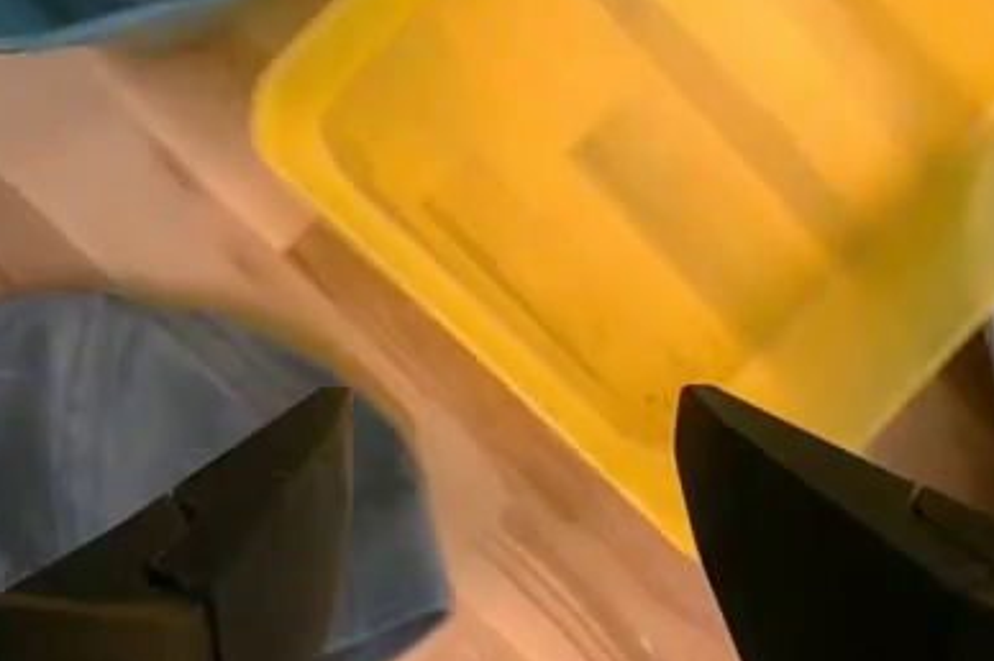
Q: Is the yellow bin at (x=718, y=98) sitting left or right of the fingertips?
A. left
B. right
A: B
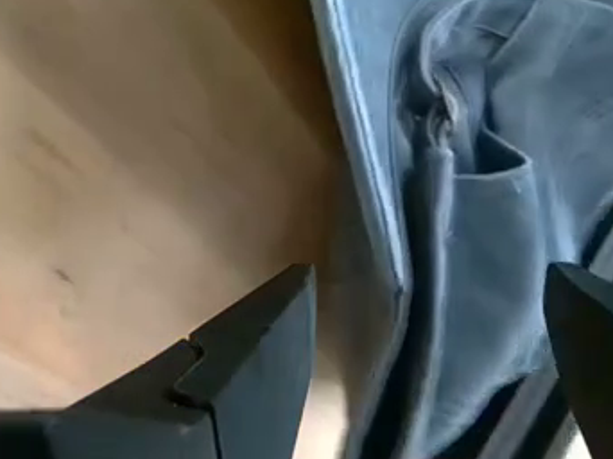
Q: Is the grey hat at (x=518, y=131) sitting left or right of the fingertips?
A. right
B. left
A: A
